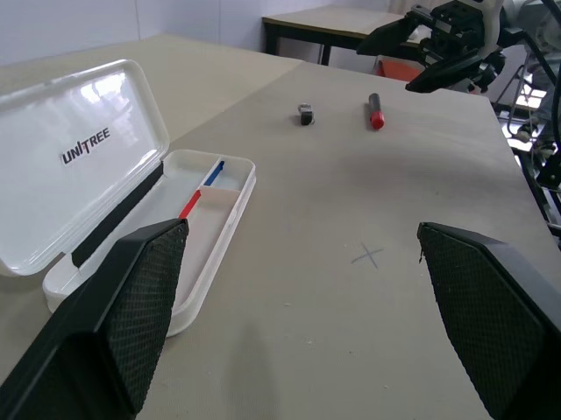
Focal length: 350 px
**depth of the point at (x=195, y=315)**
Approx. 20.7 centimetres

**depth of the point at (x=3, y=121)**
Approx. 18.5 centimetres

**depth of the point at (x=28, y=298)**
Approx. 21.1 centimetres

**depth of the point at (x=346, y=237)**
Approx. 28.4 centimetres

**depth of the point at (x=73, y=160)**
Approx. 22.9 centimetres

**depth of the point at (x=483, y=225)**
Approx. 33.1 centimetres

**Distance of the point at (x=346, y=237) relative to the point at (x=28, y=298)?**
Approx. 22.5 centimetres

